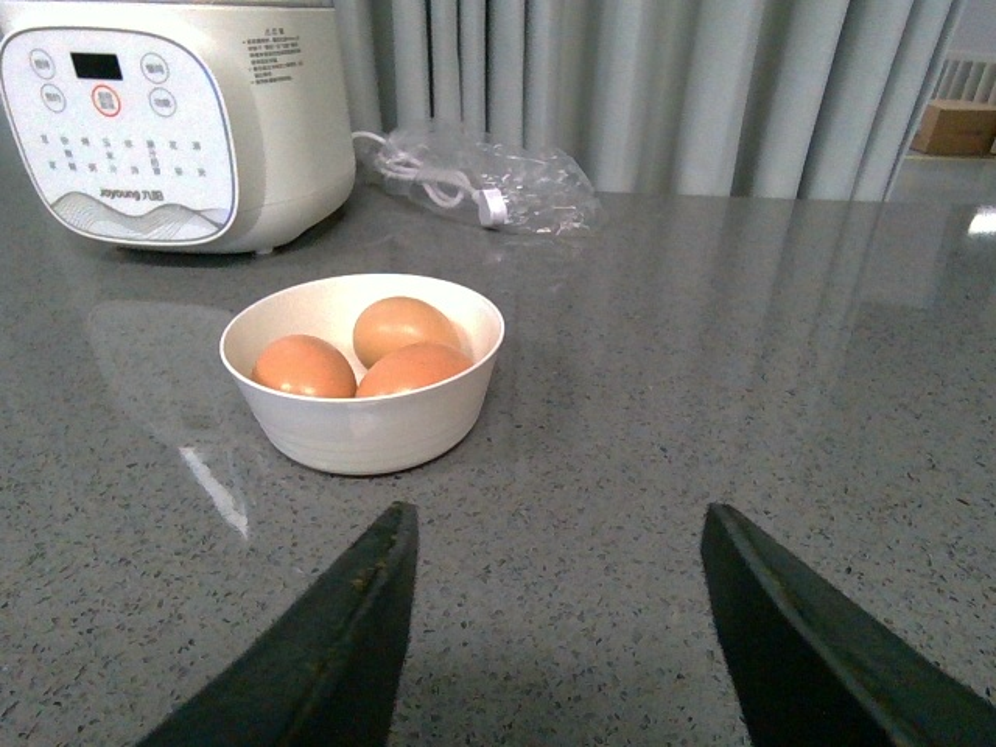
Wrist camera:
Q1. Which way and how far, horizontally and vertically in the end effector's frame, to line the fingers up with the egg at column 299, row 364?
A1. left: 8.9 centimeters, down: 4.9 centimeters

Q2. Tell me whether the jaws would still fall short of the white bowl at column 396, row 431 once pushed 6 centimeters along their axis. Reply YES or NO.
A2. YES

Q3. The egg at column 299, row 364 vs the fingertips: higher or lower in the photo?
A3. higher

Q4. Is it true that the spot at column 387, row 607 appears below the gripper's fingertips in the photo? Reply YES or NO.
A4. YES

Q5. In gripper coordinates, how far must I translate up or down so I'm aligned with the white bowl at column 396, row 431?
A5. down: 6.4 centimeters

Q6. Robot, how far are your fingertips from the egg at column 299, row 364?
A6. 17.5 centimeters

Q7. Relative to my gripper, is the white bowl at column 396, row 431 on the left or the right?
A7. left

